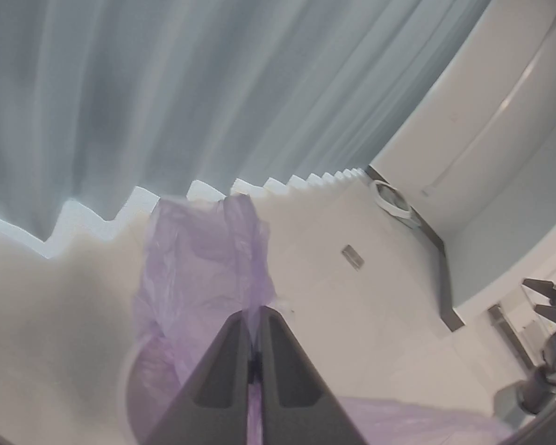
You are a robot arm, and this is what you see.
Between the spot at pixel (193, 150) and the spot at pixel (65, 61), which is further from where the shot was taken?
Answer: the spot at pixel (193, 150)
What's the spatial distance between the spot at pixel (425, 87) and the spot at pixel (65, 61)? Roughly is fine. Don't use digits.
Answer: eighty inches
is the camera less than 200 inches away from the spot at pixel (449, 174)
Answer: yes
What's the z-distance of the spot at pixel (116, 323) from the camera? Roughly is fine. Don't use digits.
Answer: sixteen inches
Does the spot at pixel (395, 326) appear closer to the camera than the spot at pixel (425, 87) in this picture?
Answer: yes
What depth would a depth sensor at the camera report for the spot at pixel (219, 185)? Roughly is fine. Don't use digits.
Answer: thirty-one inches
